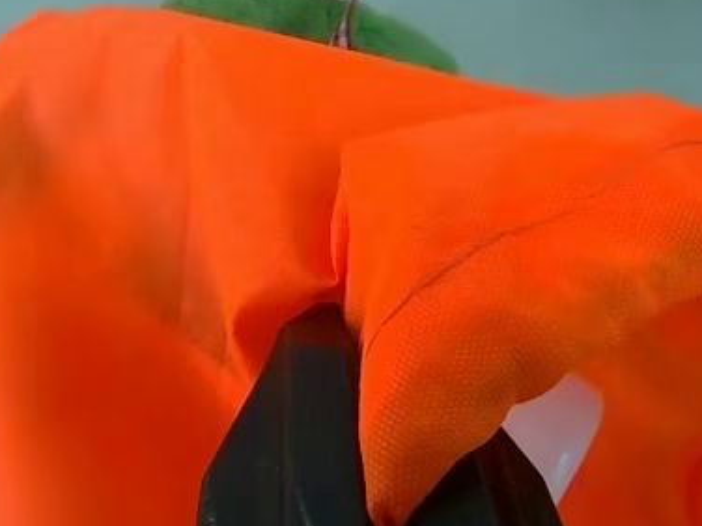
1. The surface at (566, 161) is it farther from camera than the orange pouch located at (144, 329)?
No
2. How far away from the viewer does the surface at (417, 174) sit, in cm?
7.7 cm
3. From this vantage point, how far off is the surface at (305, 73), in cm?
10.8 cm
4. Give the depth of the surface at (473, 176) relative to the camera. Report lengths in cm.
7.5 cm
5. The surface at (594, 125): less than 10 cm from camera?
Yes
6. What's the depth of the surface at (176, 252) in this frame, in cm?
11.1 cm
